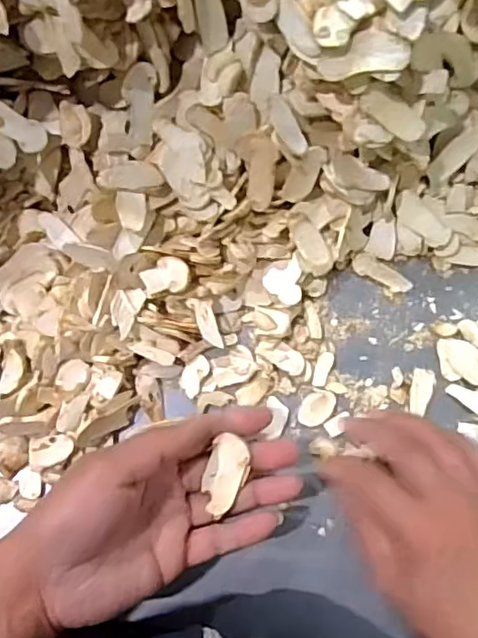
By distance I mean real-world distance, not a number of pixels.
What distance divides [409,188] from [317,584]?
280 millimetres

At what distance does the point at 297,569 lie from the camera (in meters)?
0.39

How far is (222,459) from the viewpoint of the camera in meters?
0.36

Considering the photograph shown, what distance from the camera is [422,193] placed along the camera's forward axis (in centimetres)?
43.6

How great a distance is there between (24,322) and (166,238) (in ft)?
0.37

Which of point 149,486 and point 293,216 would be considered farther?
point 293,216

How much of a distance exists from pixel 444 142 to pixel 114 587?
1.149 feet

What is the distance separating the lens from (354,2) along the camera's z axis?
0.32 metres

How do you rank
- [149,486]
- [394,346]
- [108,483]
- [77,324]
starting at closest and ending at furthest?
[108,483]
[149,486]
[77,324]
[394,346]

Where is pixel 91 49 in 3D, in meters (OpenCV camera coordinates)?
(-0.090, -0.164, 0.356)

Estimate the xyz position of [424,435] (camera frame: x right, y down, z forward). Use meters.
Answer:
(0.113, 0.071, 0.366)

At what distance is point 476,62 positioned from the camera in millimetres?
373

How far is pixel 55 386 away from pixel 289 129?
8.84 inches

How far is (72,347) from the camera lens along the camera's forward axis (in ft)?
1.27

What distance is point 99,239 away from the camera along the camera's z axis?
39.5 centimetres

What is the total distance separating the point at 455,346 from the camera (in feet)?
1.39

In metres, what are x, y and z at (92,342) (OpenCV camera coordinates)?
(-0.098, 0.016, 0.393)

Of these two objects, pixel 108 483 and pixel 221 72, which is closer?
pixel 108 483

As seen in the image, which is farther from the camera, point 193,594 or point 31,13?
point 193,594

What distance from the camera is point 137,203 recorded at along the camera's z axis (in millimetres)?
399

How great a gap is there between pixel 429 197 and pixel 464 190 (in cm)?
2.4

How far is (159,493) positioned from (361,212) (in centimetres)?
23.5

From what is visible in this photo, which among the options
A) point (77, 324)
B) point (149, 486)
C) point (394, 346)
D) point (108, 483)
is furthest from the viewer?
point (394, 346)
